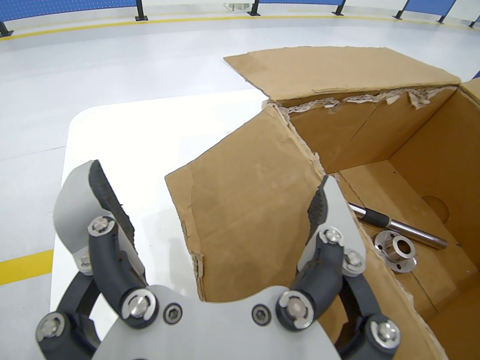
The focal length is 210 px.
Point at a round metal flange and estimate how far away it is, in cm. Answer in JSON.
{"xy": [397, 250], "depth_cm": 24.9}
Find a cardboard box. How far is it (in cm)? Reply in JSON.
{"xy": [409, 141], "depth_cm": 32.9}
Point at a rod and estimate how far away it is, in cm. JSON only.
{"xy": [368, 215], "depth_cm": 28.3}
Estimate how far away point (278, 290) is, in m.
0.063
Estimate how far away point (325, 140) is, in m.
0.248
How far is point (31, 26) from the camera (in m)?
1.930
